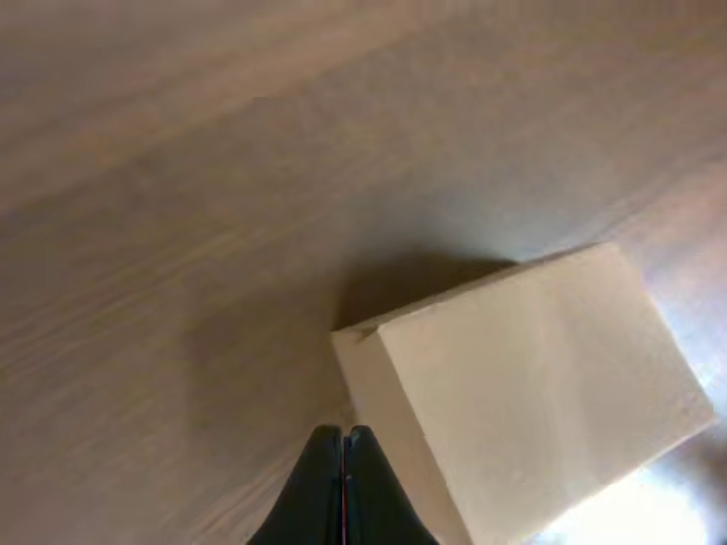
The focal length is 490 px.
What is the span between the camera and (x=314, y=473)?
7.2 cm

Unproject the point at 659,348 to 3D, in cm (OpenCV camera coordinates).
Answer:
(19.7, 5.1, 33.0)

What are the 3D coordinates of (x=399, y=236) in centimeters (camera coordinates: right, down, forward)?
(2.9, -3.0, 41.1)

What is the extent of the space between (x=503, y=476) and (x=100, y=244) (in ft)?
0.97

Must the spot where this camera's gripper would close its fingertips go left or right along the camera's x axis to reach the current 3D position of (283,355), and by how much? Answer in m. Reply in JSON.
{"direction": "left", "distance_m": 0.056}

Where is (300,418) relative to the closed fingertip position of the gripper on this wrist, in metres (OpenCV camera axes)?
(-0.044, 0.074, 0.268)

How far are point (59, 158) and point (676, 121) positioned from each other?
602 mm

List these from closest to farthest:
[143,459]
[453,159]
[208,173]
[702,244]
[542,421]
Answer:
[542,421] < [143,459] < [208,173] < [453,159] < [702,244]

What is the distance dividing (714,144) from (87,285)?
65.2cm

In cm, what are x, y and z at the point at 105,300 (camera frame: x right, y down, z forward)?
(-17.6, 1.9, 32.9)

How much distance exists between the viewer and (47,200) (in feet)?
1.06

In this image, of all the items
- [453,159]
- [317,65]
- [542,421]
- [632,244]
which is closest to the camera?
[542,421]

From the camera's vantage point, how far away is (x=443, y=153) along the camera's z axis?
0.44 m

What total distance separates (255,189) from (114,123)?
0.356 ft

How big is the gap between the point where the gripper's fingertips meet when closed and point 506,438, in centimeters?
21.2

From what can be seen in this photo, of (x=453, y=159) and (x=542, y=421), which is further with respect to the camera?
(x=453, y=159)

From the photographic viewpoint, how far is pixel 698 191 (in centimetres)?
54.6

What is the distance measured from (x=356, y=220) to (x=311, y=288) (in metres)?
0.07

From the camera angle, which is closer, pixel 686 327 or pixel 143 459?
pixel 143 459

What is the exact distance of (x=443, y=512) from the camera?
27.7 cm

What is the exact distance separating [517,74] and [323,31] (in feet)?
0.64

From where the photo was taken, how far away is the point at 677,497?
478 millimetres

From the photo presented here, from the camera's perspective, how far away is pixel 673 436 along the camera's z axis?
0.31 m

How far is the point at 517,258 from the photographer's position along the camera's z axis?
1.474 feet

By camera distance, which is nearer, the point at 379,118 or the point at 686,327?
the point at 379,118

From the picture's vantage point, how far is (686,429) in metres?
0.31

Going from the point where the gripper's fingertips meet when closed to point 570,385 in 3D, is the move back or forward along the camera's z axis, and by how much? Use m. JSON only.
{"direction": "forward", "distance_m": 0.208}
